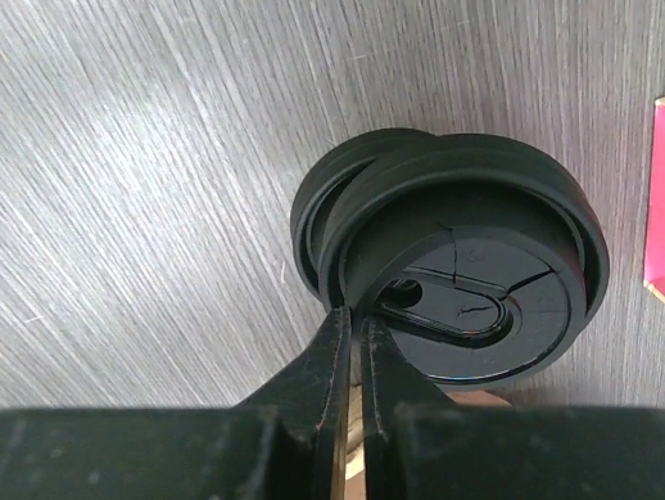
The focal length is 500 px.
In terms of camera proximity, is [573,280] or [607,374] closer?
[573,280]

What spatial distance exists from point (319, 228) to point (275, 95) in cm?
6.3

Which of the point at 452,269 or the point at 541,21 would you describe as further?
the point at 541,21

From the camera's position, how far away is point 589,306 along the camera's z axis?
146mm

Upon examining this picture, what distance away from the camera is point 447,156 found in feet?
0.428

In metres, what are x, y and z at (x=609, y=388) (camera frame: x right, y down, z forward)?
(0.189, 0.095, 0.328)

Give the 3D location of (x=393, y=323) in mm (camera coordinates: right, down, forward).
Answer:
(18, 21, 146)

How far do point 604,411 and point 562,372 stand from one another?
0.313m

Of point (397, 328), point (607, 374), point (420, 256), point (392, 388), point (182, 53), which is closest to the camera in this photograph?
point (392, 388)

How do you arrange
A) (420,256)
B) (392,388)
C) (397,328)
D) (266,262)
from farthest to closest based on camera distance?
(266,262)
(397,328)
(420,256)
(392,388)

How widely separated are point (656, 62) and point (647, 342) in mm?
182

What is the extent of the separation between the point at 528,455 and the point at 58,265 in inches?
9.20

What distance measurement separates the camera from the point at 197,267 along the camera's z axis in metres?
0.234

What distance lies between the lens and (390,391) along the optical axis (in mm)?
85

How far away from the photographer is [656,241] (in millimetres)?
251

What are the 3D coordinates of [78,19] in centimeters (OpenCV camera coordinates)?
(-8.5, -7.7, 17.6)

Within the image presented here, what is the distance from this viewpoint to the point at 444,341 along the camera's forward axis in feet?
0.495

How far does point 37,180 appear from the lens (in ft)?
0.668

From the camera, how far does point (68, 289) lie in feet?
0.761

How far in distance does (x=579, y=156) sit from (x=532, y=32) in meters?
0.064

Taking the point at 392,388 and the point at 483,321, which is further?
the point at 483,321

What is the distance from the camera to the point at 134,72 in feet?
0.612

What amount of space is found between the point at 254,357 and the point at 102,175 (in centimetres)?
11.9
